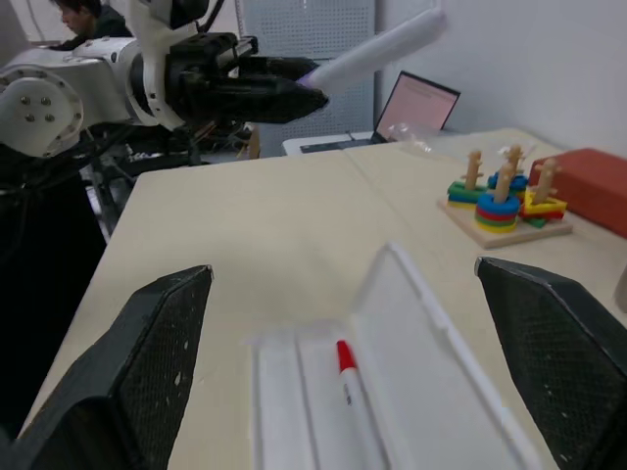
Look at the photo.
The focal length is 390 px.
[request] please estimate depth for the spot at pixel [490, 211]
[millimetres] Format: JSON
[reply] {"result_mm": 469}
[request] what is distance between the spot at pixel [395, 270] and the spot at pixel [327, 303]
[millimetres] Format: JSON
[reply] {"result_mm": 115}
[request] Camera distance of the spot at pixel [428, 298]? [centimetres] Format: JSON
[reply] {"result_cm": 23.5}
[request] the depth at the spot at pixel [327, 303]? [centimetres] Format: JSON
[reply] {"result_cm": 38.5}
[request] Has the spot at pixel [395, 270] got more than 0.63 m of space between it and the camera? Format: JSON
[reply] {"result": false}
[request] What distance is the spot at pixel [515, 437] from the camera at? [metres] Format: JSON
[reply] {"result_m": 0.160}
